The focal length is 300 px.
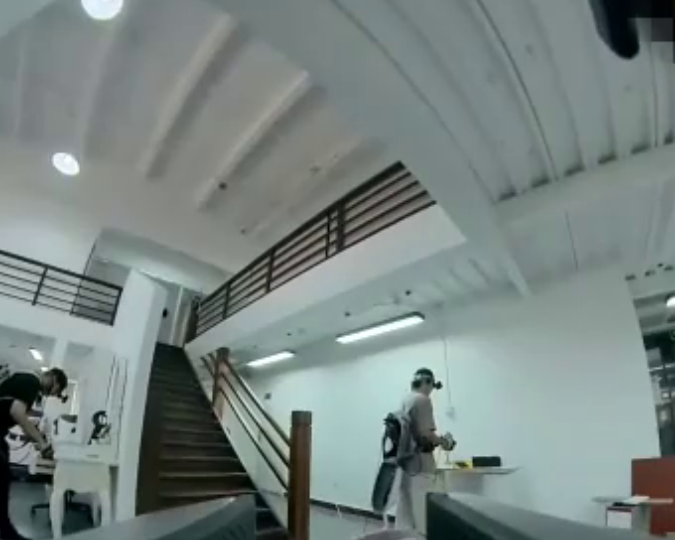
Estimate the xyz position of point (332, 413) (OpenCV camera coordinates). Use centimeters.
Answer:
(-7.4, 202.8, 389.7)

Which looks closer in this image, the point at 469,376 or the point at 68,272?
the point at 469,376

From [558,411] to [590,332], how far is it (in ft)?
2.640

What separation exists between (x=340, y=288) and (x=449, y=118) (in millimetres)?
1770

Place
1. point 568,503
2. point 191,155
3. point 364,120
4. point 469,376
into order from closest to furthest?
point 364,120
point 568,503
point 469,376
point 191,155

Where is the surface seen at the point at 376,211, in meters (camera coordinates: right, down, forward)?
(0.408, -0.631, 3.271)

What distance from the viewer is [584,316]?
92.61 inches

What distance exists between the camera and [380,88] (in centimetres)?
133.0

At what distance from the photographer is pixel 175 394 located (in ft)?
12.499

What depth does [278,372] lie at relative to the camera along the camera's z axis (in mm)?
5139

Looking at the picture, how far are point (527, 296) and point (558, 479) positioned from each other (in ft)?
5.908

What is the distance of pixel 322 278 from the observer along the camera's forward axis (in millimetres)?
3151

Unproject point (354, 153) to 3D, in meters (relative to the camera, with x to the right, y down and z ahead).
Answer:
(0.315, -2.247, 5.874)

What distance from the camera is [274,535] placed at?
193.0 centimetres

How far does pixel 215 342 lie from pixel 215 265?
304.6cm

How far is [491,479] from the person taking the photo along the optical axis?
1.907 m

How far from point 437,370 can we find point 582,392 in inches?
60.04

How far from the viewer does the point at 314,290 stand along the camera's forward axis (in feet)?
10.419

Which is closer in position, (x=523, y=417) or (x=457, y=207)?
(x=457, y=207)

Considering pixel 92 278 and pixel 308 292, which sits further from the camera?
pixel 92 278

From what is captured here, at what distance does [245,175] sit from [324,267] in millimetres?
4293

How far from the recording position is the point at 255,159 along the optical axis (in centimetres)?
617.5

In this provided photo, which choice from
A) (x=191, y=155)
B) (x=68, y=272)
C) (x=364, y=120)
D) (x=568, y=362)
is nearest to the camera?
(x=364, y=120)
